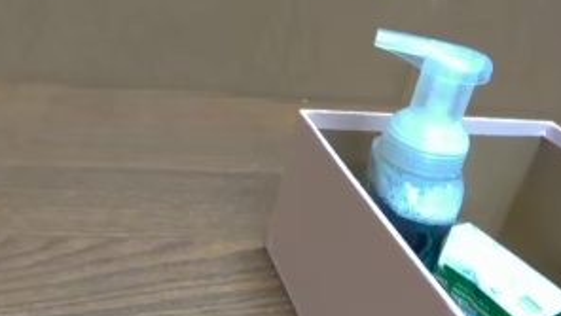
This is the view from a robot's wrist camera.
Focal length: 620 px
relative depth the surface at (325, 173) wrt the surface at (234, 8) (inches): -10.3
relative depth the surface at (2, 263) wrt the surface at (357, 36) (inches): -12.1
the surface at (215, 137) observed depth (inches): 21.4
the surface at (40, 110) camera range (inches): 20.4
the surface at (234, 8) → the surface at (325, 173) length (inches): 12.2
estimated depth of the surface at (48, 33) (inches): 21.8
